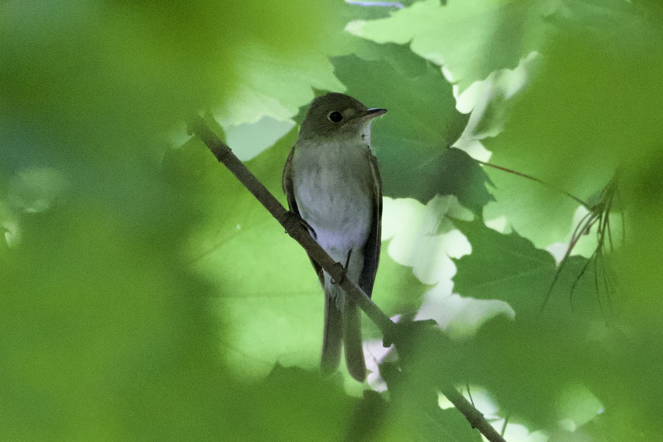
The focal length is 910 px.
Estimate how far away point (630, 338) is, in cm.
38.5
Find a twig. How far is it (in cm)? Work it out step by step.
Location: (289, 222)
Edges: (189, 116), (392, 333)
Size in pixels = sqrt((392 - 189)^2 + (333 - 116)^2) = 297 px
Actual size: about 14.0 cm
Depth = focal length * actual size / size in pixels = 910 * 14.0 / 297 = 42.9 cm
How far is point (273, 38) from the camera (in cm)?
35.2
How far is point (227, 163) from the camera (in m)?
0.407
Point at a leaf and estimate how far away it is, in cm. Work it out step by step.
Location: (414, 127)
Edges: (352, 56), (475, 211)
Size in pixels = sqrt((475 - 352)^2 + (211 - 56)^2) = 198 px
Actual size: about 9.7 cm
Depth = focal length * actual size / size in pixels = 910 * 9.7 / 198 = 44.6 cm
